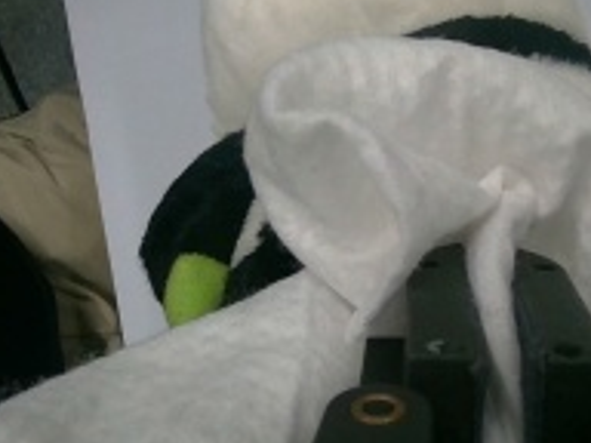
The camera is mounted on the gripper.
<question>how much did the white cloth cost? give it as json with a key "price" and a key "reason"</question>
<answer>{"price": null, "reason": "can't tell the price from a photo"}</answer>
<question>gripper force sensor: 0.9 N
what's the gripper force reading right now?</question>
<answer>the gripper force sensor reads 0.9 N.</answer>
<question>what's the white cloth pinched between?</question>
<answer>the black gripper jaws</answer>
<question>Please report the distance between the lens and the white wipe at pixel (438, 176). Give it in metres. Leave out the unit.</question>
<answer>0.115</answer>
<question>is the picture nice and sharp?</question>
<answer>no, it's a bit soft and grainy.</answer>
